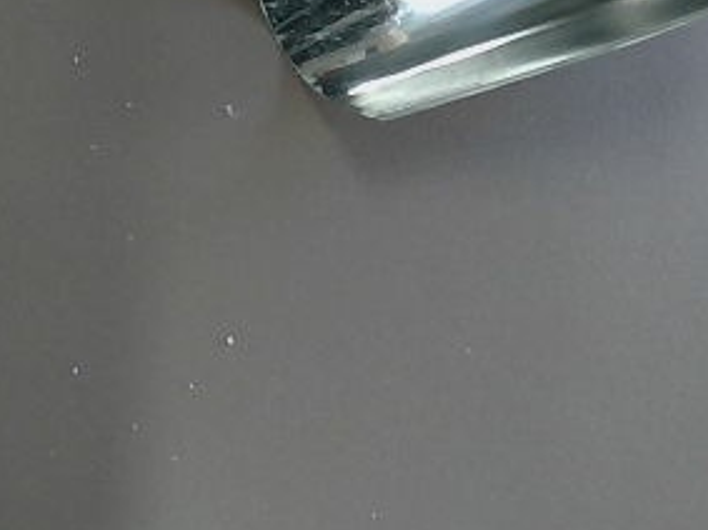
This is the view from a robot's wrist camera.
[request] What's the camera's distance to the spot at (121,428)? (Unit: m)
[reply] About 0.316 m.
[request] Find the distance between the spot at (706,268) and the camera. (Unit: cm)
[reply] About 32.4 cm.
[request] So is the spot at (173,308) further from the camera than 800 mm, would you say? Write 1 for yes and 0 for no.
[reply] 0
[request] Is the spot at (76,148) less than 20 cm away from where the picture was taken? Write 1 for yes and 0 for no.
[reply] 0
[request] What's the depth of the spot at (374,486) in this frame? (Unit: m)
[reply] About 0.322 m.
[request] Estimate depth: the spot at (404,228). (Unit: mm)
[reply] About 318 mm.
